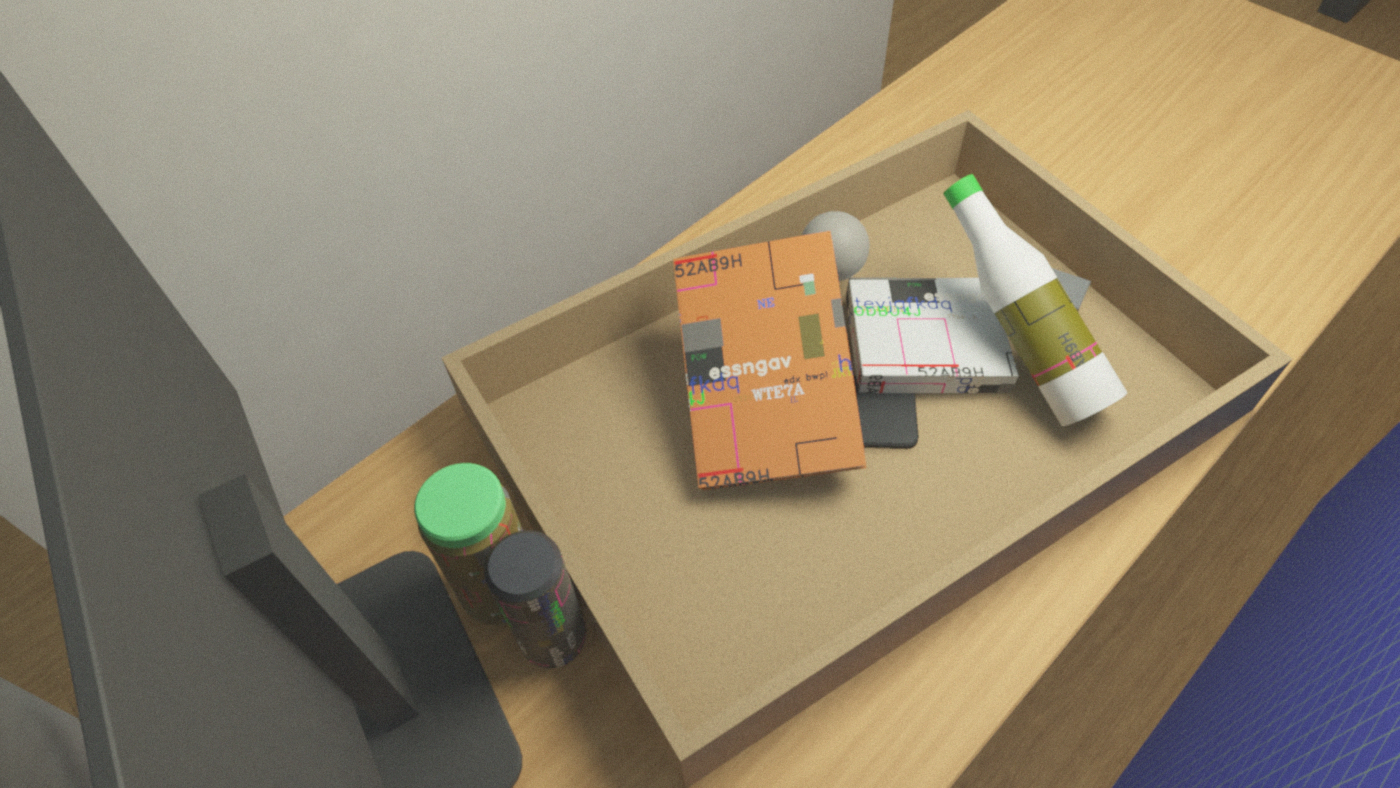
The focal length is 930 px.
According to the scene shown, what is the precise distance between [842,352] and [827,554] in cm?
16.8

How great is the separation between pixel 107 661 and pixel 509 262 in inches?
41.85

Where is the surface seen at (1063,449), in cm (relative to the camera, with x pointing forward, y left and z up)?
(81.9, -31.9, -4.9)

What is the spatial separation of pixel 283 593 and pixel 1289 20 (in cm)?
132.2

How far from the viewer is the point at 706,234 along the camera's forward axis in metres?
0.888

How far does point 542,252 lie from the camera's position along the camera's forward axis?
136.0 centimetres

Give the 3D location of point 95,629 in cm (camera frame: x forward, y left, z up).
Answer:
(30.0, 19.4, -7.6)

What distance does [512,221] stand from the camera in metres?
1.278

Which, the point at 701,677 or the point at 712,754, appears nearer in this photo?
the point at 712,754

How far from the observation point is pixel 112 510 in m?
0.367

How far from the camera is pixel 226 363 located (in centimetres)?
107.5

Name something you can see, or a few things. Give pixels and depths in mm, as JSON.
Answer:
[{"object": "can", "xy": [536, 598], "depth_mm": 618}, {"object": "box", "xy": [927, 337], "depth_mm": 855}]

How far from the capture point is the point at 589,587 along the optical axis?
2.231 ft

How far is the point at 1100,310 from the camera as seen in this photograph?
911 mm

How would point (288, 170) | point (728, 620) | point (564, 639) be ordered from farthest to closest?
point (288, 170)
point (728, 620)
point (564, 639)

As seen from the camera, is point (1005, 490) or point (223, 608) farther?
point (1005, 490)

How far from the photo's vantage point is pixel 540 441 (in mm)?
843

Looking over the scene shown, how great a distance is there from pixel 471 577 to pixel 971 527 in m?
0.406
